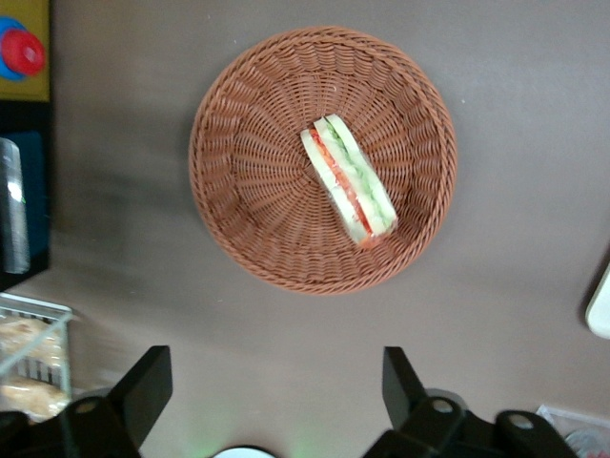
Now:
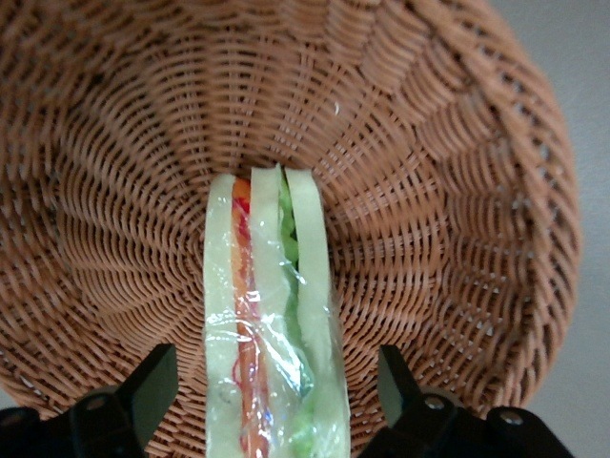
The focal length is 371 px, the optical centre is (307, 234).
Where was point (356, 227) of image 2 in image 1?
[362, 131]
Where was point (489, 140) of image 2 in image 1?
[389, 71]
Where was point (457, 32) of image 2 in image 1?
[359, 45]
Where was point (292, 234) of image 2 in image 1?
[337, 137]
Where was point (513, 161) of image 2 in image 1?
[398, 74]
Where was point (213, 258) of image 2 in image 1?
[313, 154]
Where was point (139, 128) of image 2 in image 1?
[263, 131]
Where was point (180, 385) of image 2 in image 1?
[317, 248]
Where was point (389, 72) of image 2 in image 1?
[347, 66]
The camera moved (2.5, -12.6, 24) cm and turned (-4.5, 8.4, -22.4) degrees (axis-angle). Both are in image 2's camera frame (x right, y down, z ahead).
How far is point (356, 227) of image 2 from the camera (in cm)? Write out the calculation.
Same point in image 1: (362, 131)
Lens distortion: small
Without the rotation = (362, 131) rotated by (4.5, -8.4, 22.4) degrees = (350, 120)
Disparity in y = 120 - 227 = -107 px
Pixels from centre = 120 - 234 = -114 px
Depth = (focal length * move down - pixels from centre * move ahead) / disparity = (371 * (-12.6) - (-114) * 24) / (-107) = (-4674.6 - (-2736)) / (-107) = -1938.6 / (-107) = 18.1 cm
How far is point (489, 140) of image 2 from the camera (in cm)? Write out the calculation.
Same point in image 1: (389, 71)
Lens distortion: small
Without the rotation = (389, 71) rotated by (4.5, -8.4, 22.4) degrees = (398, 76)
Disparity in x = 398 - 489 = -91 px
Pixels from centre = 398 - 307 = 91 px
Depth = (focal length * move right - pixels from centre * move ahead) / disparity = (371 * 2.5 - 91 * 24) / (-91) = (927.5 - 2184) / (-91) = -1256.5 / (-91) = 13.8 cm
